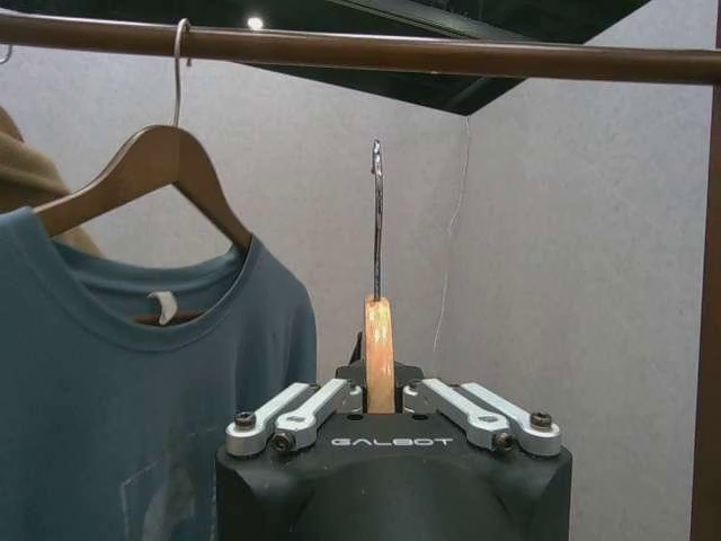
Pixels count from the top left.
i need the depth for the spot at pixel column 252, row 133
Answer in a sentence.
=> The z-distance from the camera to the spot at pixel column 252, row 133 is 106.4 cm.
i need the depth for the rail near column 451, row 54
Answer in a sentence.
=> The z-distance from the camera to the rail near column 451, row 54 is 33.3 cm.
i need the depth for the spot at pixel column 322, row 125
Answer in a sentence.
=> The z-distance from the camera to the spot at pixel column 322, row 125 is 110.4 cm.
